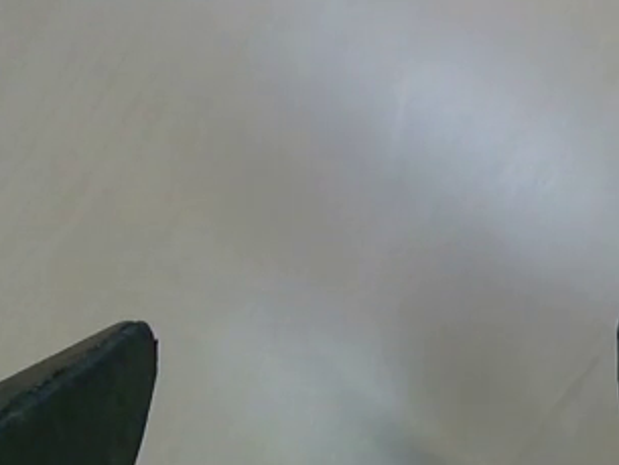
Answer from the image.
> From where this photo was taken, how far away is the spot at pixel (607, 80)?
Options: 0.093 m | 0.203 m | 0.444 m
0.203 m
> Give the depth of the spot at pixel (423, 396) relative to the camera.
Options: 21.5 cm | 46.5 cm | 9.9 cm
21.5 cm
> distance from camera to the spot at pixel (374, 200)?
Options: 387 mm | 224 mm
224 mm
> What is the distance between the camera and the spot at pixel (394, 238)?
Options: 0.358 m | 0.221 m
0.221 m
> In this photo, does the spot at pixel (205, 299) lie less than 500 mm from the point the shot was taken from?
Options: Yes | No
Yes
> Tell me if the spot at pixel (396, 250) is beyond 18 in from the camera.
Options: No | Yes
No
